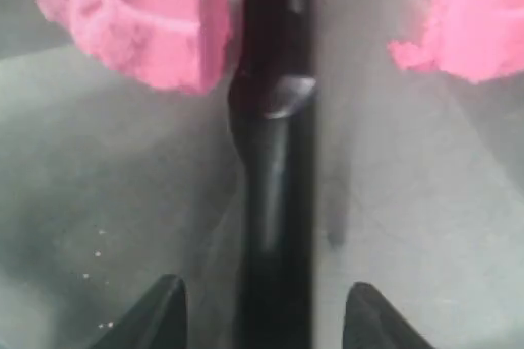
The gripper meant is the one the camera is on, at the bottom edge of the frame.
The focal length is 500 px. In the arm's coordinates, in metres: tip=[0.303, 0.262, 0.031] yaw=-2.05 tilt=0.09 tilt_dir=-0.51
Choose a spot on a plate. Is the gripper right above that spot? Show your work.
Plate: pixel (434, 214)
Going straight down, the gripper lands at: (267, 331)
Offset right in the image ~ 0.042 m
Offset up in the image ~ 0.028 m
Image right, in the arm's axes = (cos(yaw), sin(yaw)) = (cos(-2.05), sin(-2.05)) = (-0.461, -0.887)
Image up, in the arm's axes = (-sin(yaw), cos(yaw)) = (0.887, -0.461)
Move = offset right * image right + offset up * image up = 0.042 * (-0.461, -0.887) + 0.028 * (0.887, -0.461) = (0.005, -0.050) m
New position = tip + move = (0.303, 0.262) + (0.005, -0.050) = (0.308, 0.212) m
Length of the move = sqrt(0.005**2 + (-0.050)**2) = 0.050 m
Lined up (within 0.02 m)? 0.050 >= 0.02, so no
